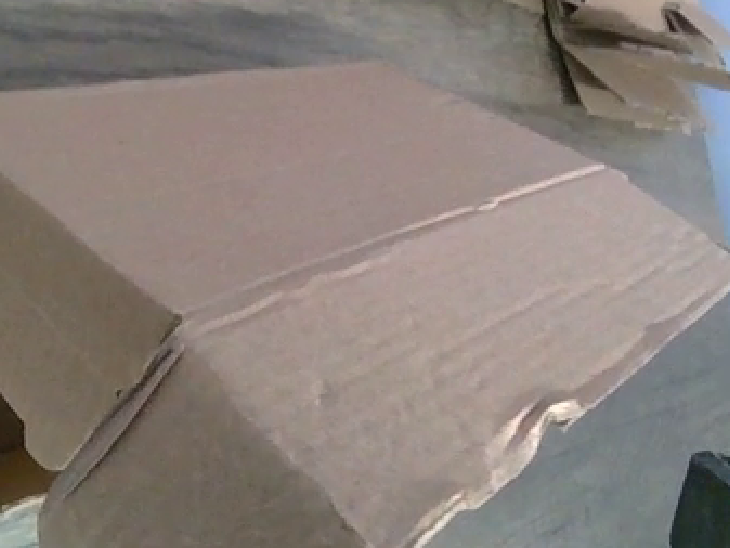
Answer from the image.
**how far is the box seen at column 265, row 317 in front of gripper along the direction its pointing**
4.9 centimetres

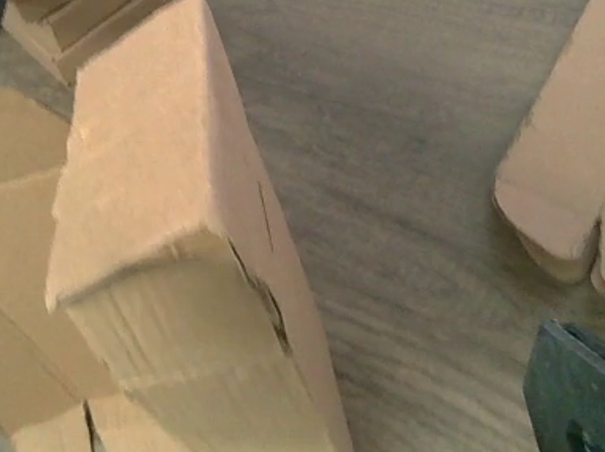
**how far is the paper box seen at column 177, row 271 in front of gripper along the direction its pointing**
3.1 centimetres

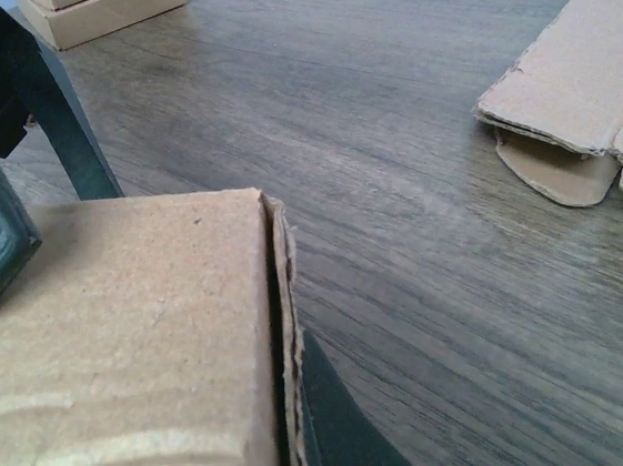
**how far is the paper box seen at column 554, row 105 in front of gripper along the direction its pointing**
14.1 centimetres

